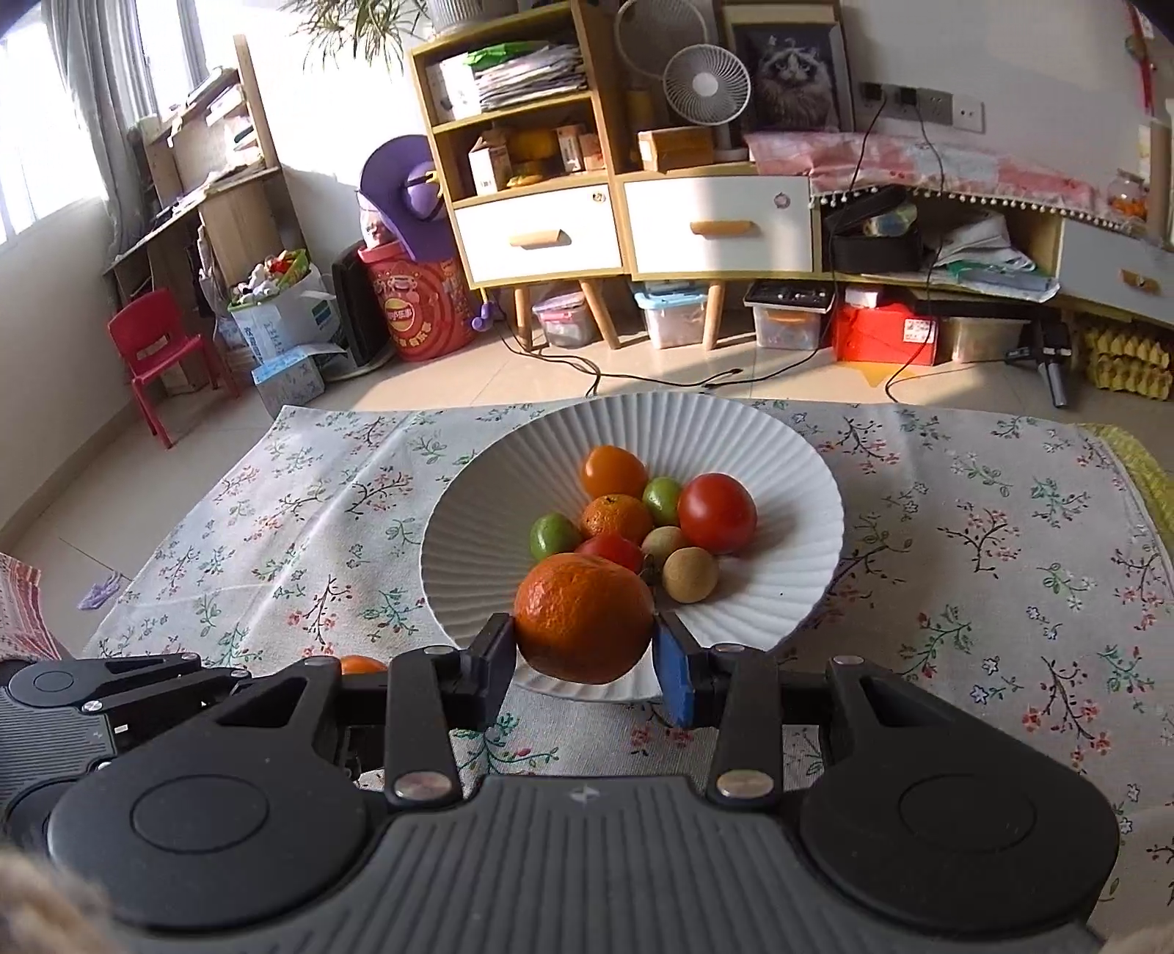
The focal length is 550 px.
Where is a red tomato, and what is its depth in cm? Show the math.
Location: (715, 508)
Opposite edges: (717, 473), (717, 553)
Apparent size = 553 - 473 = 80 px
Real size ≈ 3.7 cm
Depth = focal length * real size / apparent size = 550 * 3.7 / 80 = 25.4 cm
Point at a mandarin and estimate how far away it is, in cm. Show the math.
Location: (580, 610)
Opposite edges: (572, 681), (593, 556)
Apparent size = sqrt((593 - 572)^2 + (681 - 556)^2) = 127 px
Real size ≈ 3.2 cm
Depth = focal length * real size / apparent size = 550 * 3.2 / 127 = 13.9 cm
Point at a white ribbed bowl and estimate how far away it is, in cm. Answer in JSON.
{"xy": [475, 555], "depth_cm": 27.5}
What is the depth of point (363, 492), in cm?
37.5
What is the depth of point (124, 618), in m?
0.326
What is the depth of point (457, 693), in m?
0.094
